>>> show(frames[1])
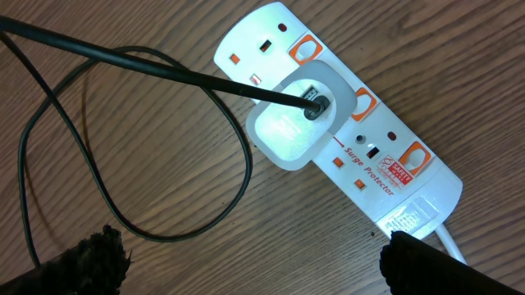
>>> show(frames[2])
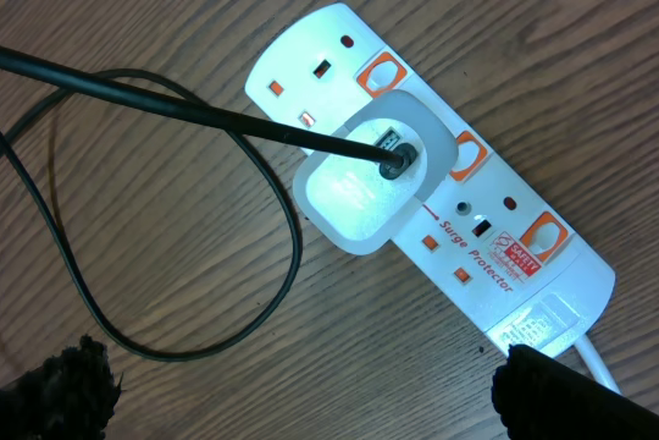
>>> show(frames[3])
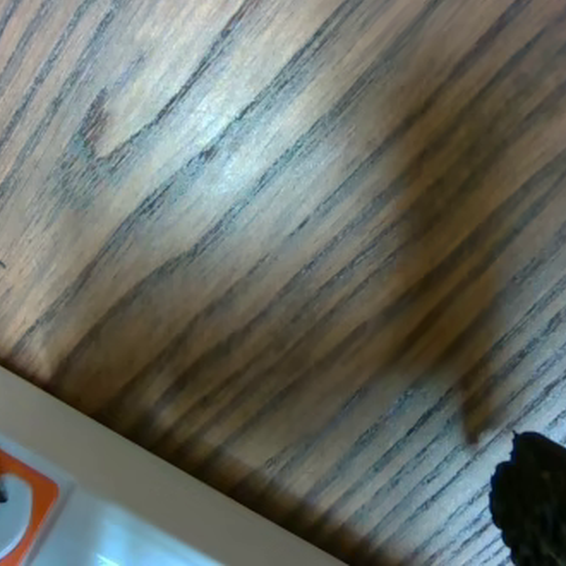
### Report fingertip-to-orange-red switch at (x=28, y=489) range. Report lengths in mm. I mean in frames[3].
42 millimetres.

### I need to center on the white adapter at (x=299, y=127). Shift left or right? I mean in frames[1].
For the white adapter at (x=299, y=127), it's right.

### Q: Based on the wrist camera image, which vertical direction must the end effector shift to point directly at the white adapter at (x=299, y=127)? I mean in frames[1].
Shift up.

